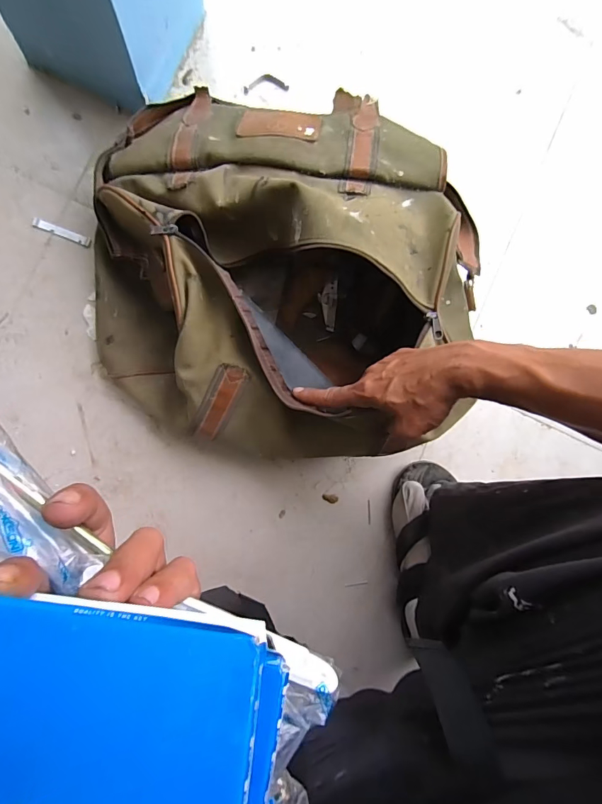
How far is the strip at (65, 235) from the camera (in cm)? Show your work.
Opposite edges: (32, 221), (90, 244)
Physical size ≈ 8.6 cm
Size in pixels = sqrt((90 - 32)^2 + (244 - 221)^2) = 62 px
Focal length ≈ 400 px
Distance = focal length * physical size / size in pixels = 400 * 8.6 / 62 = 55.5 cm
